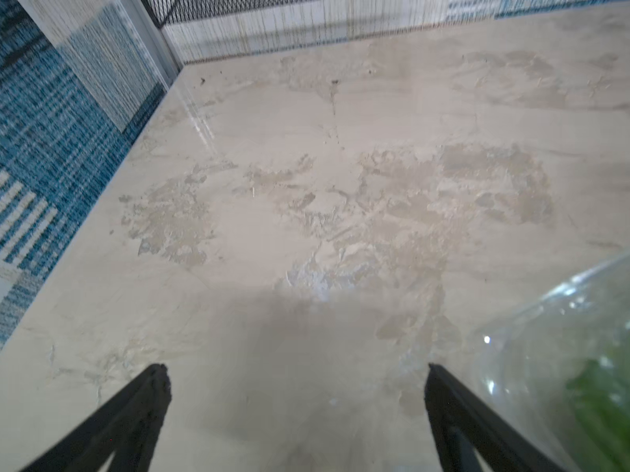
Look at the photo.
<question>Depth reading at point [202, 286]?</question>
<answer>206 millimeters.</answer>
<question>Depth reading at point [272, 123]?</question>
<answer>303 millimeters.</answer>
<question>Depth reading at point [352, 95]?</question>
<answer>309 millimeters.</answer>
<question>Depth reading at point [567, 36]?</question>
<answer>311 millimeters.</answer>
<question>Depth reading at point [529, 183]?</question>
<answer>217 millimeters.</answer>
